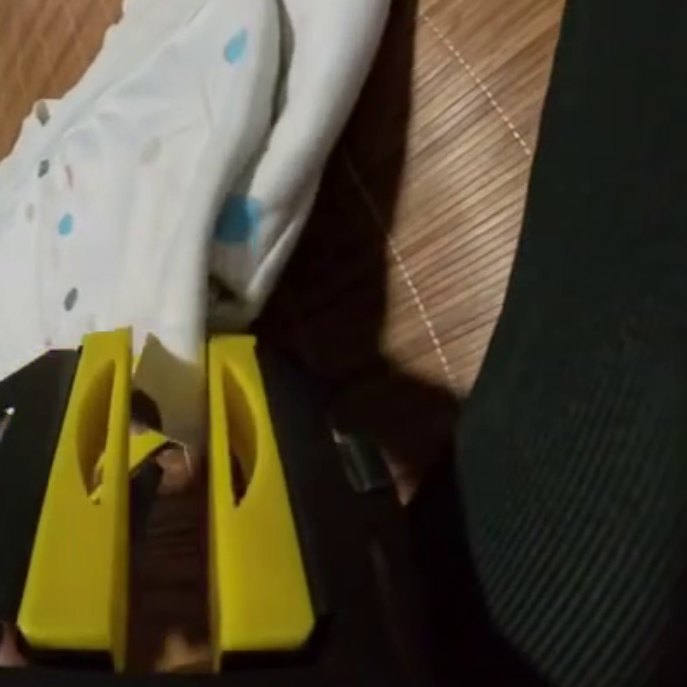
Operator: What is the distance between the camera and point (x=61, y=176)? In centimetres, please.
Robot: Roughly 38.8 cm.
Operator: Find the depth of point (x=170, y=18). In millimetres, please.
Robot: Roughly 305 mm.
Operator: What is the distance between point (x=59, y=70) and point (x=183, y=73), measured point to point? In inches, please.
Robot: Roughly 12.8 in.
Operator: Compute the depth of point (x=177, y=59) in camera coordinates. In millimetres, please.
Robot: Roughly 294 mm.
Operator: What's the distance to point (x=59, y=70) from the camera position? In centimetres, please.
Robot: Roughly 46.5 cm.
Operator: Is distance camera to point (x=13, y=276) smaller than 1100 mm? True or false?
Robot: True.
